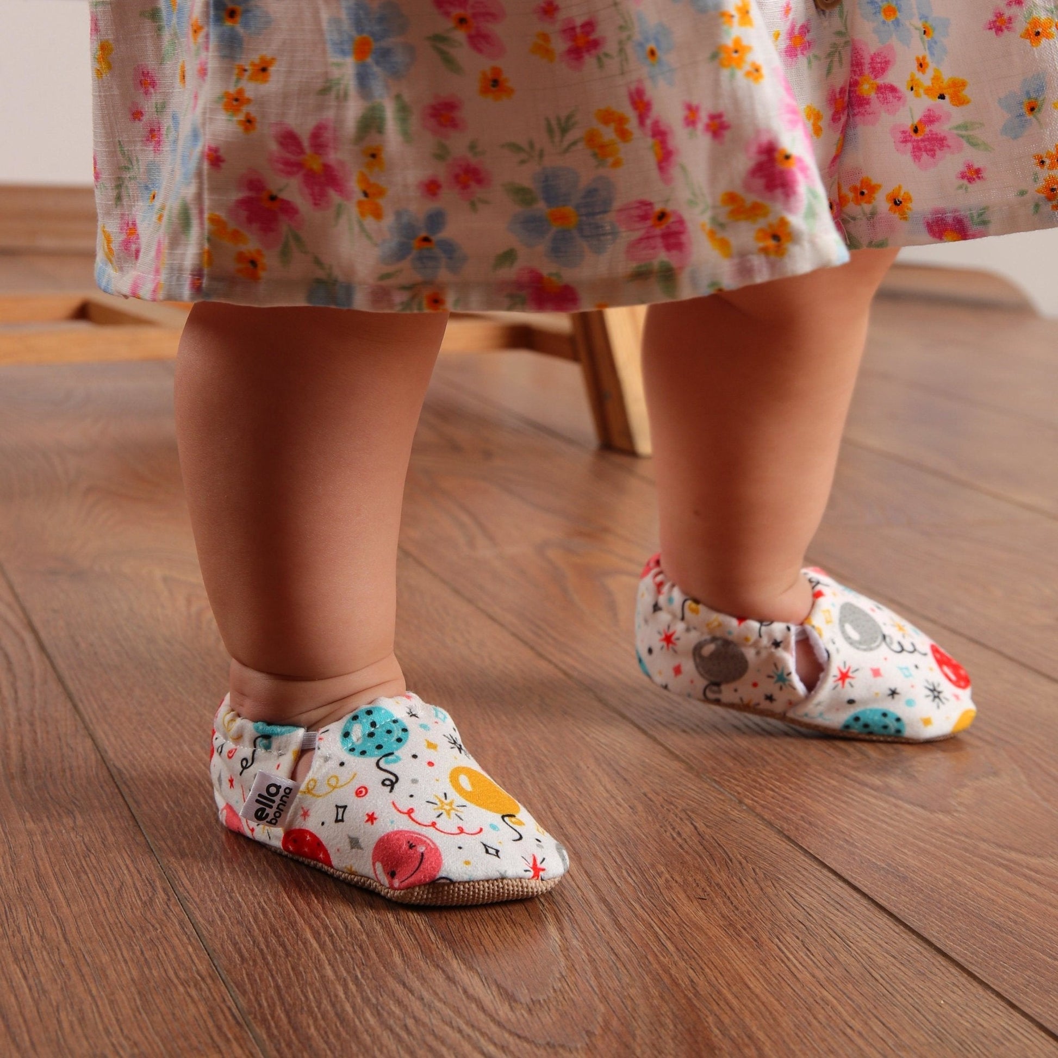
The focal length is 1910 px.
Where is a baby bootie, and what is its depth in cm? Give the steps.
Pixel: (384, 805)
Edges: (213, 751), (568, 865)
Size in the image = sqrt((568 - 213)^2 + (865 - 751)^2) = 373 px
True size: about 11.8 cm
Distance from the camera = focal length * true size / size in the image = 1910 * 11.8 / 373 = 60.4 cm
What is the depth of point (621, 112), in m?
0.522
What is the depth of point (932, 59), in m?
0.624
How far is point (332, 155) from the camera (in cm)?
53.3
